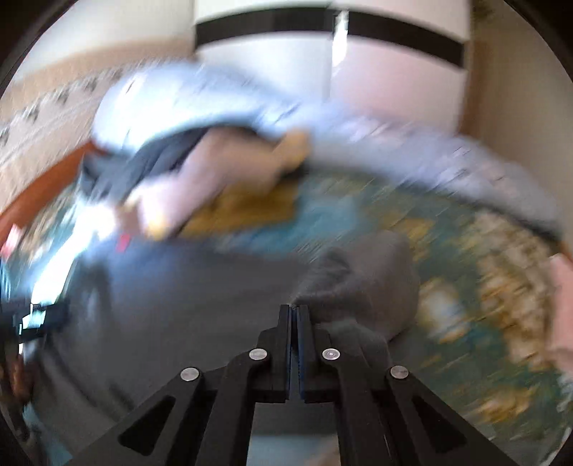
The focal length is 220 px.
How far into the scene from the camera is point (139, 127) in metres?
0.523

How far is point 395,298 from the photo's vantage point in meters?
0.159

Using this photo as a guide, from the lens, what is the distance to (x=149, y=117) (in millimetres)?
515

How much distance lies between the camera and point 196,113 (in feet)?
1.794

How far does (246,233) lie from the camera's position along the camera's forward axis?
313 mm

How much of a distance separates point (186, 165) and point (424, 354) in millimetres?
418

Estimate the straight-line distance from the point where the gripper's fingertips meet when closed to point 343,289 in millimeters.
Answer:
34

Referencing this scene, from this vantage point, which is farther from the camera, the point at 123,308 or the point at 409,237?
the point at 409,237

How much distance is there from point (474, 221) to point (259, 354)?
514 mm

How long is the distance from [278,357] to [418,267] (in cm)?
26.6

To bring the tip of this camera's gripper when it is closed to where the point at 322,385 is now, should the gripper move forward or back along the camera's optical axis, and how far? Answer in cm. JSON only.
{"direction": "back", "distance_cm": 6.7}

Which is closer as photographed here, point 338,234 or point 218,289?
point 218,289

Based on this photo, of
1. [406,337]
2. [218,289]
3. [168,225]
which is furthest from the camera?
[168,225]

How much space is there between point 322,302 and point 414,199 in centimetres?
38.6

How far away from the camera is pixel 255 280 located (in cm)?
25.4

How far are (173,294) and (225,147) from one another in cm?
22.2

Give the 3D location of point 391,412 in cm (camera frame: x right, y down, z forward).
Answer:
(3.1, 4.9, 4.8)

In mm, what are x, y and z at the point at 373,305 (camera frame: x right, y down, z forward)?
(57, 37, 141)

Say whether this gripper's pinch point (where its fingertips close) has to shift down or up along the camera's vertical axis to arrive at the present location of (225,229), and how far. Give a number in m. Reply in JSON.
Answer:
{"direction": "up", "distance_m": 0.068}

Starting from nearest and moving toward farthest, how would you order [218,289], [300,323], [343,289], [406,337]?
[300,323]
[343,289]
[406,337]
[218,289]

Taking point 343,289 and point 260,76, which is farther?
point 260,76

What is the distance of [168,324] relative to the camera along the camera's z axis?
0.205m

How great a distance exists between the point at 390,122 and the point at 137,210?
88.5cm

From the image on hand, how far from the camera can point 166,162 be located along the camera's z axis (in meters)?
0.310

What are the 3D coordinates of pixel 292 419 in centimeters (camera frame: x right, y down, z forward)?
(0.2, 14.2, 14.6)

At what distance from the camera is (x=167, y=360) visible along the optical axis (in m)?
0.176

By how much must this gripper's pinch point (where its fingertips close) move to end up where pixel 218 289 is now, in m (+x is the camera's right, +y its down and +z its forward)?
(-0.084, 0.008, 0.114)
